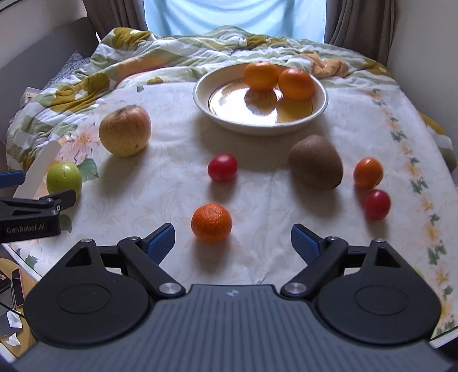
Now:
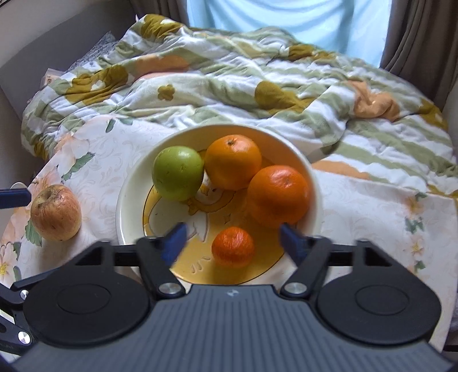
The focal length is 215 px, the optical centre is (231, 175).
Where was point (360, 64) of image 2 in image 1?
[307, 43]
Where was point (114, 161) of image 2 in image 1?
[160, 101]
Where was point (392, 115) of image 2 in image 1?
[343, 73]
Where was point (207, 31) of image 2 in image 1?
[171, 36]
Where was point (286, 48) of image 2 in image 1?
[244, 39]
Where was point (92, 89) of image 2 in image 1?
[75, 98]
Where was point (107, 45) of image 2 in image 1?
[77, 63]
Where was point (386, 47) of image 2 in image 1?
[327, 25]
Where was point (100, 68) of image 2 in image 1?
[79, 80]
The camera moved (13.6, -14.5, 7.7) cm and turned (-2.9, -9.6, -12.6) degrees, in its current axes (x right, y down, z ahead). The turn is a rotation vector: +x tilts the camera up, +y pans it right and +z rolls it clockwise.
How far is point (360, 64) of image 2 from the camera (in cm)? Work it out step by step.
In image 1: (307, 43)
Lens distortion: too large to triangulate
Depth ≈ 78.9 cm
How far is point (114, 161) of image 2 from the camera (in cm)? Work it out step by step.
In image 1: (160, 101)
Lens distortion: too large to triangulate
Depth ≈ 27.5 cm
